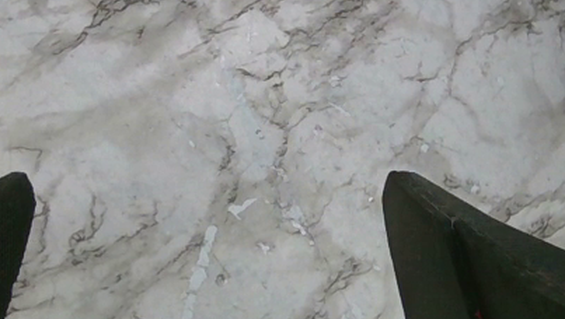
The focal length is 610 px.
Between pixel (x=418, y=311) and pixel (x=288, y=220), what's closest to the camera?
Pretty sure it's pixel (x=418, y=311).
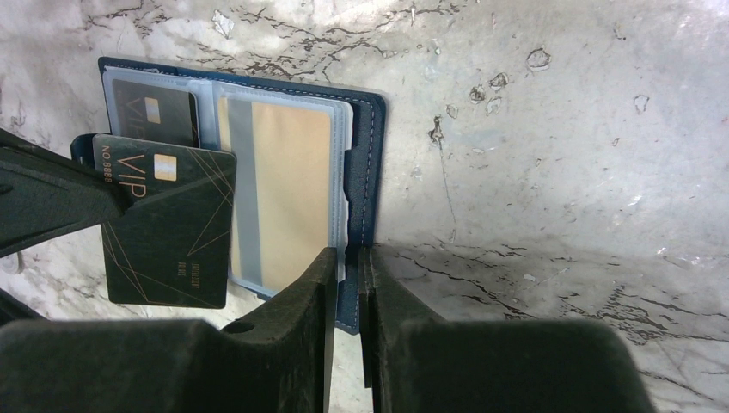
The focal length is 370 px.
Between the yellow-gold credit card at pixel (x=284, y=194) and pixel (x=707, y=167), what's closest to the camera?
Pretty sure it's pixel (x=707, y=167).
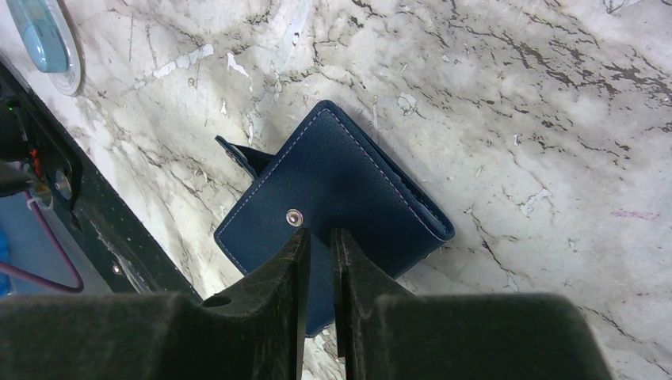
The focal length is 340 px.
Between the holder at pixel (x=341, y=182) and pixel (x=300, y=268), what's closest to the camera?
Pretty sure it's pixel (x=300, y=268).
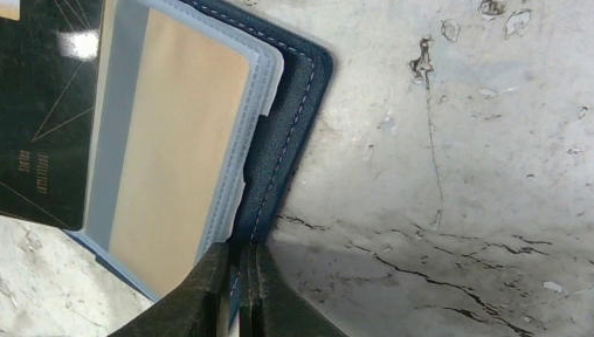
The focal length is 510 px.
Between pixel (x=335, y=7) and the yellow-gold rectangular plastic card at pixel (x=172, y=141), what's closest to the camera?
Pretty sure it's pixel (x=335, y=7).
